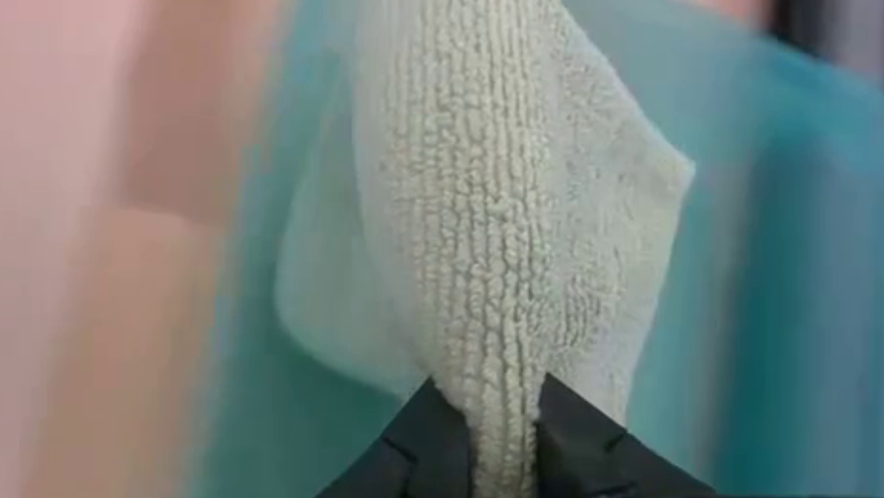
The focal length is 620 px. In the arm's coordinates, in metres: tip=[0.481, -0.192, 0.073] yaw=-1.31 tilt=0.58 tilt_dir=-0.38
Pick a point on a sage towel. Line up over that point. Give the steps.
Sage towel: pixel (499, 217)
Spot straight below the gripper: (352, 361)
Gap right in the image ≈ -0.006 m (measured parallel to the ground, though from here the point appears right of the landing spot)
Gap up in the image ≈ 0.025 m
Image right, in the arm's axes = (cos(yaw), sin(yaw)) = (cos(-1.31), sin(-1.31)) = (0.258, -0.966)
Image up, in the arm's axes = (-sin(yaw), cos(yaw)) = (0.966, 0.258)
Move = gap right × image right + gap up × image up = -0.006 × (0.258, -0.966) + 0.025 × (0.966, 0.258) = (0.023, 0.012) m
New position = tip + move = (0.481, -0.192) + (0.023, 0.012) = (0.504, -0.180) m
Length of the move = √(0.023² + 0.012²) = 0.026 m
Lined up to begin with (within 0.02 m)? 0.026 ≥ 0.02, so no
